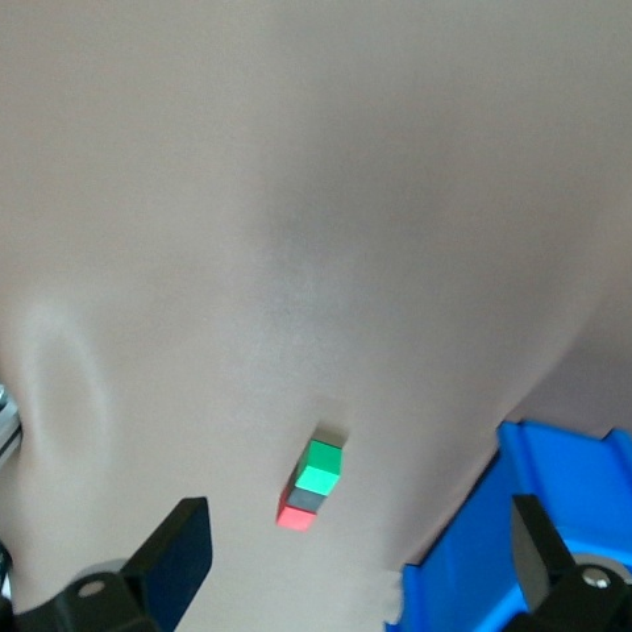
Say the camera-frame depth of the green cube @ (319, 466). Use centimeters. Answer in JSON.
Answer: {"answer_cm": 51}
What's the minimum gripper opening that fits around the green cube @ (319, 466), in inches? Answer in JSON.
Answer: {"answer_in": 2}
